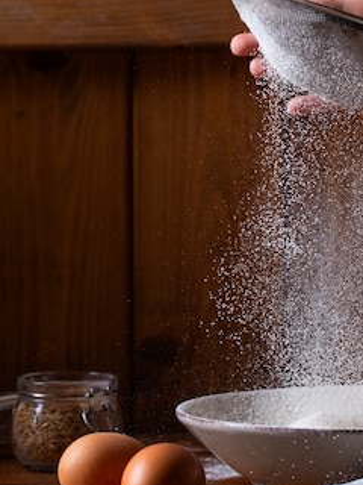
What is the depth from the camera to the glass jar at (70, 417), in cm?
151.6
